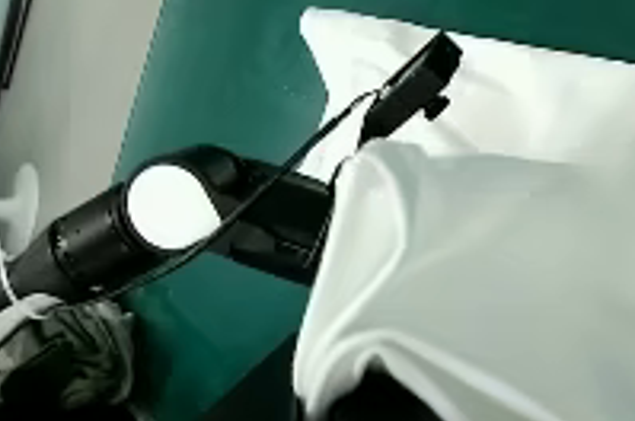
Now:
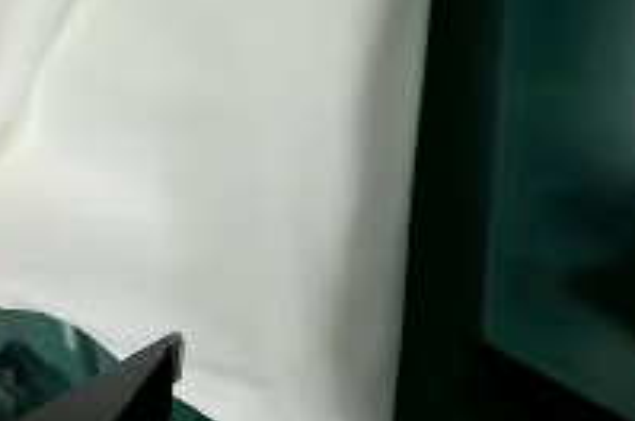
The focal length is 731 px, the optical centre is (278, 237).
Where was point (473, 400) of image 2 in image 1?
on the gripper
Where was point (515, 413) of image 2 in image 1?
on the gripper
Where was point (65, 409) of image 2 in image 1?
on the gripper
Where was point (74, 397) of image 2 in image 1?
on the gripper
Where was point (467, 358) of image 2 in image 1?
on the gripper
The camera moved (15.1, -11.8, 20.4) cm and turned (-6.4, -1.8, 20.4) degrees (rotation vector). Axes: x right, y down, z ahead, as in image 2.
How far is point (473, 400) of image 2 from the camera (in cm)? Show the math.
Match in image 1: it moves with the camera, so can't triangulate
Depth by eye ≈ 15.1 cm
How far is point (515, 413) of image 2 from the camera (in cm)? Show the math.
Match in image 1: it moves with the camera, so can't triangulate
Depth by eye ≈ 12.9 cm
